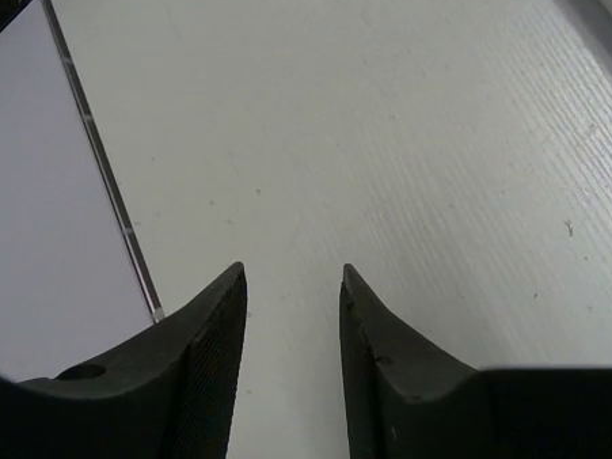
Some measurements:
Prompt: Where along the depth axis is the spot at 578,272, counting from the camera?
A. 517 millimeters B. 254 millimeters
Response: B

Prompt: Where along the depth axis is the spot at 136,152, counting from the camera?
A. 225 millimeters B. 637 millimeters C. 133 millimeters D. 378 millimeters
Response: D

Prompt: Where along the depth axis is the spot at 179,64, counting from the camera?
A. 363 millimeters B. 200 millimeters
Response: A

